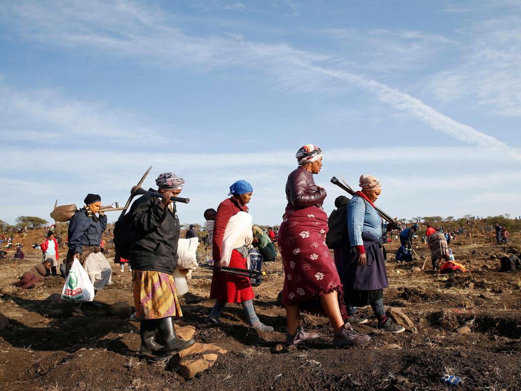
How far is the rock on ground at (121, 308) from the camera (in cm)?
660.5
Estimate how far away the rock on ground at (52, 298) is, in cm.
782.0
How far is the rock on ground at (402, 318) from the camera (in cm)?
503.5
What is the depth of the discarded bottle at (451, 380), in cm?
286.3
